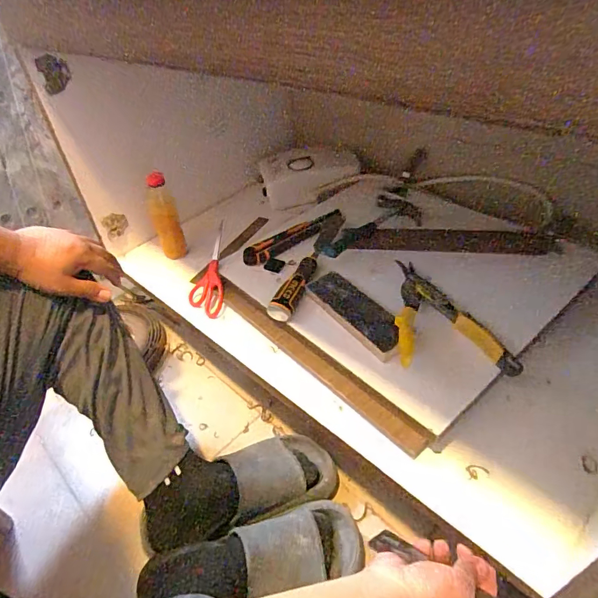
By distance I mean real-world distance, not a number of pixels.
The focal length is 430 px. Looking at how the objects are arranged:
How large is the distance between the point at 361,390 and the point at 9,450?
428 millimetres

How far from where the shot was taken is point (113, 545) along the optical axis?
68.6 cm

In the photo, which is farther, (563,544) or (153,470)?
(153,470)

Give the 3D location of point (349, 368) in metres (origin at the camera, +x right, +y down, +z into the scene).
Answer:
(0.065, 0.092, 0.580)

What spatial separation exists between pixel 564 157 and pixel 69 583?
1057 mm

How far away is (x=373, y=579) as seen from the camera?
1.291 feet

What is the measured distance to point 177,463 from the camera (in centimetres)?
54.7

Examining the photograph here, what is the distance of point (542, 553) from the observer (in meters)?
0.45

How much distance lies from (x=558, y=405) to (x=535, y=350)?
0.08 meters

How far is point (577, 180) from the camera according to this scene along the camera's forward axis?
0.75m

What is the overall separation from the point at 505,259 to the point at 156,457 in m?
0.60

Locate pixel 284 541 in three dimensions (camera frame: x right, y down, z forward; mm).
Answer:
(-20, 295, 524)

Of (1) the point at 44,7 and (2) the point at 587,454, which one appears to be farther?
(1) the point at 44,7

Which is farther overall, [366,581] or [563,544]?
[563,544]

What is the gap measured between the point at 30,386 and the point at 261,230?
1.998 ft

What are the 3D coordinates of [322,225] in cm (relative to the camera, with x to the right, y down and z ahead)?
(4.1, -14.0, 81.0)

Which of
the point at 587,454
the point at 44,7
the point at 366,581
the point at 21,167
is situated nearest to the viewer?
the point at 366,581

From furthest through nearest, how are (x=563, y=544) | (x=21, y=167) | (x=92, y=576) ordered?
1. (x=21, y=167)
2. (x=92, y=576)
3. (x=563, y=544)

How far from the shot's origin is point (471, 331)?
0.59m

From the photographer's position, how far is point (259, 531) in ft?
1.74

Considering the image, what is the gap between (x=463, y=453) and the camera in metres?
0.52

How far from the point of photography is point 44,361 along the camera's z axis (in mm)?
515

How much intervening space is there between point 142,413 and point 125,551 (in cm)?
30.8
